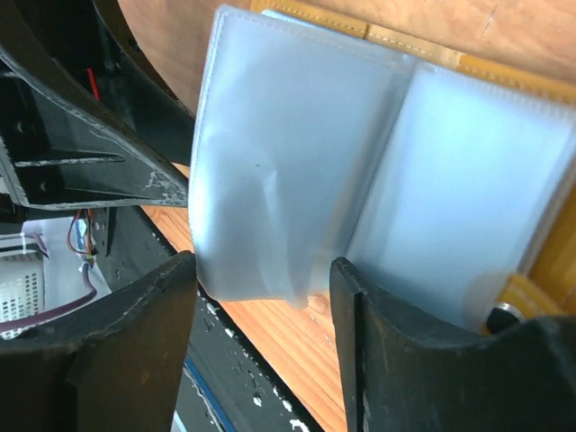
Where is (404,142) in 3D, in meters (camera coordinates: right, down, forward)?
(0.036, -0.023, 0.121)

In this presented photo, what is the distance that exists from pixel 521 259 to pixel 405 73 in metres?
0.063

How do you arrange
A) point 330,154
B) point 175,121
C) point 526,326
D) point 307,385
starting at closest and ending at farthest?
point 526,326 < point 330,154 < point 307,385 < point 175,121

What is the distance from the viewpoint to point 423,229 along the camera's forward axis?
0.118 meters

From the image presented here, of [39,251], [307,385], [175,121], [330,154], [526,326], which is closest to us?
[526,326]

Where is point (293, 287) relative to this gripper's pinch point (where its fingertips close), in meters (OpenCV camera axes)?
(0.012, 0.010, -0.001)

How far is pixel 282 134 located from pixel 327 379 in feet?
0.378

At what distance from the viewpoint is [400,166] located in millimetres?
123

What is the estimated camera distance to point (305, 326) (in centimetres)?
18.3

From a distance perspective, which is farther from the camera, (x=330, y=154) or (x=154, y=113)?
(x=154, y=113)

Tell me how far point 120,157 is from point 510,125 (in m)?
0.152

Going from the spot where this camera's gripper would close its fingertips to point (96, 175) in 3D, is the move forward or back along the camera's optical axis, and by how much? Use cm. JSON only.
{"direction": "forward", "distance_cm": 3.3}

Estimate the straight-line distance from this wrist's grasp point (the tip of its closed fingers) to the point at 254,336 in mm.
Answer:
85

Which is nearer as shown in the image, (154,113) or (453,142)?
(453,142)

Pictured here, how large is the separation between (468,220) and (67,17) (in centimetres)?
20.3

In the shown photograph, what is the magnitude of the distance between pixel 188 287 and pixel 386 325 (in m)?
0.077

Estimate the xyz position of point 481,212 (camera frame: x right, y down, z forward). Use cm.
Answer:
(5.3, -0.1, 10.6)

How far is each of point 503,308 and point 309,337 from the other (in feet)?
0.319

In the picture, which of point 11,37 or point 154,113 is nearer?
point 11,37

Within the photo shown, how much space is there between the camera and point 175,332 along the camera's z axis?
116mm

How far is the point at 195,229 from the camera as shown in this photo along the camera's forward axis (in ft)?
0.438

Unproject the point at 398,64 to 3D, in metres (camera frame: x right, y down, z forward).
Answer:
(0.034, -0.046, 0.119)

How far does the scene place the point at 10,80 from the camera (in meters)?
0.159

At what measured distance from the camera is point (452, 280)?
0.113 meters

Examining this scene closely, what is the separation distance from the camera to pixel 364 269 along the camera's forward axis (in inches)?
5.33

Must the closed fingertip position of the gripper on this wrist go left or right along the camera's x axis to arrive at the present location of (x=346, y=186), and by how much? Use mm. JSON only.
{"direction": "right", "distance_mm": 30}

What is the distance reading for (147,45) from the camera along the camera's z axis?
0.288 metres
